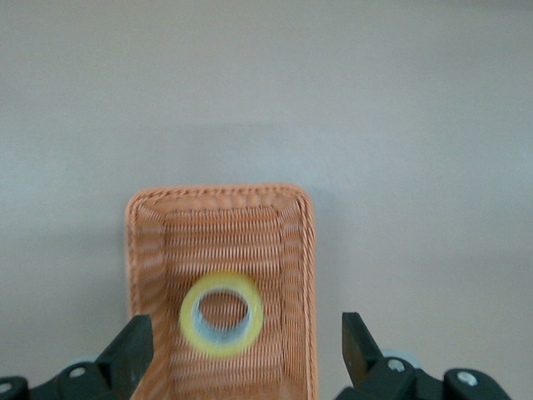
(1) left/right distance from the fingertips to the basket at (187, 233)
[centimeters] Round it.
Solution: Looks like 10 centimeters to the left.
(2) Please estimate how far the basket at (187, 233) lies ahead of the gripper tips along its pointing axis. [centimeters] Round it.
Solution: 31 centimeters in the pointing direction.
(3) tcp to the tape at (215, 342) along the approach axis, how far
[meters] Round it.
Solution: About 0.26 meters, forward only.
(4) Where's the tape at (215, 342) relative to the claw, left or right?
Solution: I'd say left.
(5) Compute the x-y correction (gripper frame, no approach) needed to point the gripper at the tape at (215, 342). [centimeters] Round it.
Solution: The gripper should go 6 centimeters to the left and 16 centimeters down.
